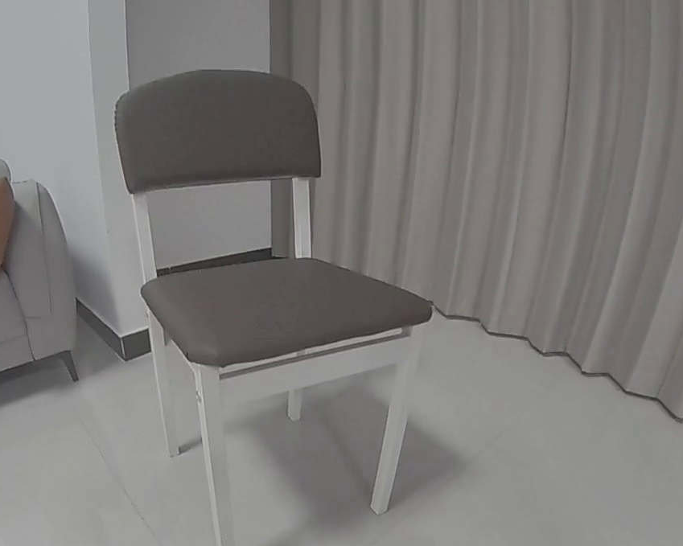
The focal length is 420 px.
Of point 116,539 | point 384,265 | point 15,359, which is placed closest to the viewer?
point 116,539

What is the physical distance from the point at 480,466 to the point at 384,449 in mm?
352

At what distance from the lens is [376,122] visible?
6.466 ft

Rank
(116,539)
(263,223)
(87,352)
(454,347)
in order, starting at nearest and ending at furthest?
(116,539) → (87,352) → (454,347) → (263,223)

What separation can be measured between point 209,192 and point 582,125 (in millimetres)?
1706

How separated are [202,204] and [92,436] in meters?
1.55

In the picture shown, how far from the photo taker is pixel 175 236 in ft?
6.99

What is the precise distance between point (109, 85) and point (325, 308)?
103.1 centimetres

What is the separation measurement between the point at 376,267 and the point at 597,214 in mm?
1002

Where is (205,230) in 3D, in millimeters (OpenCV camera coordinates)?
(-728, -253, 2259)

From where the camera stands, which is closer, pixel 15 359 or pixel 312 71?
pixel 15 359

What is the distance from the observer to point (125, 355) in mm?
1278

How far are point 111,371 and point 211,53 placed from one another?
170.4 centimetres

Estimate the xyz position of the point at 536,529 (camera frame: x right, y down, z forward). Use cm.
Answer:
(43.5, 49.7, 73.7)

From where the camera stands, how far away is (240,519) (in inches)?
27.17

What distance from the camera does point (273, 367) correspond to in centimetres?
50.8

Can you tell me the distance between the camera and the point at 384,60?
1873 millimetres

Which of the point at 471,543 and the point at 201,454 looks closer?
the point at 471,543

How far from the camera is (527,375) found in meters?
1.42

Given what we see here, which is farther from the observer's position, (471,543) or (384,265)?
(384,265)

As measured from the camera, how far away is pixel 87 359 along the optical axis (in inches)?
50.07

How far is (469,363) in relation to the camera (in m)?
1.46

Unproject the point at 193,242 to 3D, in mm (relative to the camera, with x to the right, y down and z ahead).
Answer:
(-786, -188, 2216)
